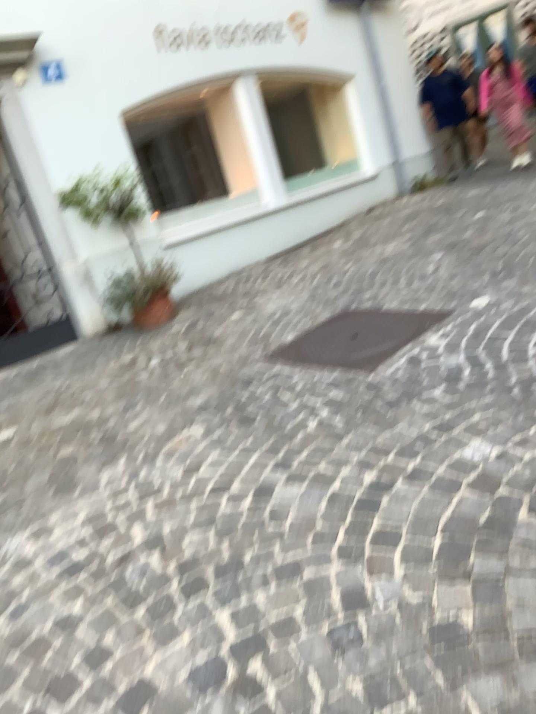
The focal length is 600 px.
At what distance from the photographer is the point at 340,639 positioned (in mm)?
1532

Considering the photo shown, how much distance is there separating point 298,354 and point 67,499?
5.13 ft

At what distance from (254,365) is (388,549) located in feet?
6.38

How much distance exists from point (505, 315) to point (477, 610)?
79.6 inches

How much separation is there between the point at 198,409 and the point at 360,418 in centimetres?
97

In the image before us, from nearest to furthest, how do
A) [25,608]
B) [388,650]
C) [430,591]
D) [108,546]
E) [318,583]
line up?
1. [388,650]
2. [430,591]
3. [318,583]
4. [25,608]
5. [108,546]

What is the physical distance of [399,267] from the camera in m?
4.76

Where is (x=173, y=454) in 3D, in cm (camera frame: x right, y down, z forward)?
(-43, 48, 277)

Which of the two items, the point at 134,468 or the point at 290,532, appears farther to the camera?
the point at 134,468

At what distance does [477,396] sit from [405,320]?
1.15m

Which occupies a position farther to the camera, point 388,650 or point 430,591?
point 430,591

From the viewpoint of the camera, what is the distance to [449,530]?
181 cm

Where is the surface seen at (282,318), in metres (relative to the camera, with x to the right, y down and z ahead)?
(0.11, -0.23, 4.41)

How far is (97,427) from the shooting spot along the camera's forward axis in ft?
10.9

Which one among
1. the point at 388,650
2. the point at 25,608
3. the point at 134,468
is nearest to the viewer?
the point at 388,650

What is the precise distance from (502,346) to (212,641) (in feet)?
6.30

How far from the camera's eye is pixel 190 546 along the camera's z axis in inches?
81.0

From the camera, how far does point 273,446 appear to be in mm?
2598

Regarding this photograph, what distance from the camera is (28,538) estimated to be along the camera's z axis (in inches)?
93.3

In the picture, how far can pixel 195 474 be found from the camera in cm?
254

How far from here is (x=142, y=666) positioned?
1.62 m

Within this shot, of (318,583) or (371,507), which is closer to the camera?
(318,583)

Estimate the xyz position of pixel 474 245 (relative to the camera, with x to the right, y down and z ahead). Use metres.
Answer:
(1.63, -0.81, 4.71)
